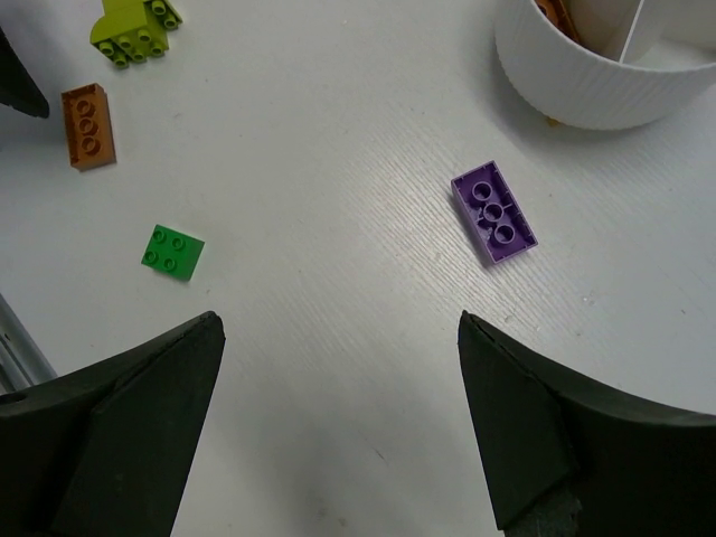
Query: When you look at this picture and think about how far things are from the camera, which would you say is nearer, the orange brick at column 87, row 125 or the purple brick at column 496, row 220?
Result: Between the orange brick at column 87, row 125 and the purple brick at column 496, row 220, the one that comes first in depth is the purple brick.
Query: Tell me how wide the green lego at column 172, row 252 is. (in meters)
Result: To fit around the green lego at column 172, row 252, the fingers should spread 0.036 meters.
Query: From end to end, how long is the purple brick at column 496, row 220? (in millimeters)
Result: In real life, the purple brick at column 496, row 220 is about 64 millimeters long.
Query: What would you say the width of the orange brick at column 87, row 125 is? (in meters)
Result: The span of the orange brick at column 87, row 125 from edge to edge is 0.036 meters.
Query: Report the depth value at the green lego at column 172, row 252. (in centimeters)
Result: The z-distance from the camera to the green lego at column 172, row 252 is 31.9 centimeters.
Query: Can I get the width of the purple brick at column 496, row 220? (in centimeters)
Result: In reality, the purple brick at column 496, row 220 is 3.4 centimeters wide.
